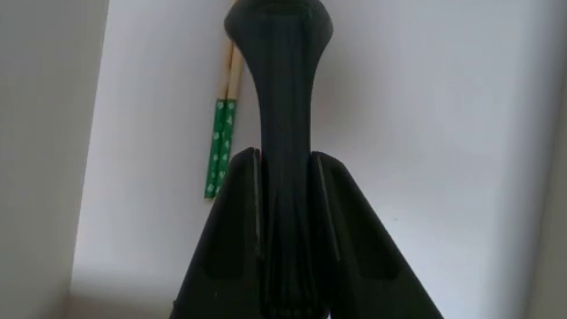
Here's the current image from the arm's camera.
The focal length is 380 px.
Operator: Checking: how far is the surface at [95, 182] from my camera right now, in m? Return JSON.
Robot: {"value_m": 0.296}
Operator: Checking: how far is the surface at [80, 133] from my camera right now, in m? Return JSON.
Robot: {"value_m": 0.281}
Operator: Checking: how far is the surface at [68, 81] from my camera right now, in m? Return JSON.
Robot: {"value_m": 0.261}
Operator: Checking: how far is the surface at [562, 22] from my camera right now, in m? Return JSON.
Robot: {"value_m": 0.275}
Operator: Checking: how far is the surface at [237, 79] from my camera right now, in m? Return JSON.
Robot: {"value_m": 0.287}
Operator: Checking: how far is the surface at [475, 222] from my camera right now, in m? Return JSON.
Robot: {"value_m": 0.279}
